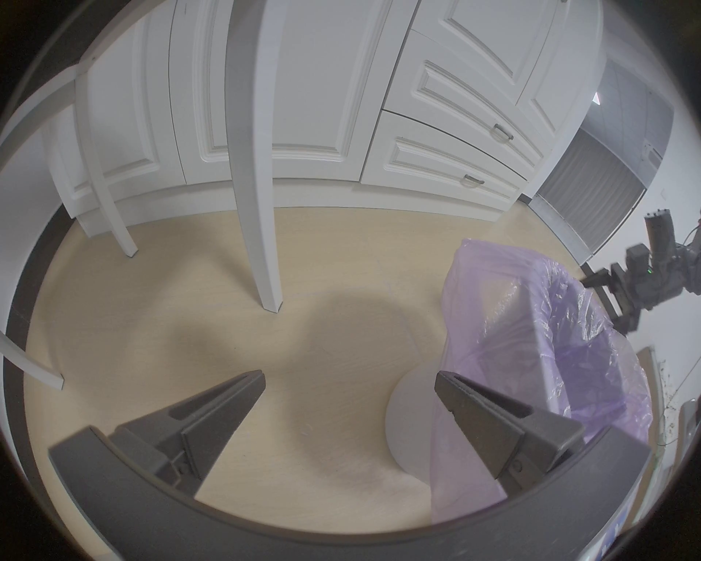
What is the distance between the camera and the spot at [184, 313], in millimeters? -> ~246 millimeters
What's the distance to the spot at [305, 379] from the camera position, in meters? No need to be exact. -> ~0.24 meters
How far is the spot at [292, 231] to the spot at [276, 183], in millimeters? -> ~121 millimeters
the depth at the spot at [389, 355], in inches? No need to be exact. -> ~12 inches
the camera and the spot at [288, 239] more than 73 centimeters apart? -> no
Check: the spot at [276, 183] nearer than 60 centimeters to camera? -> yes
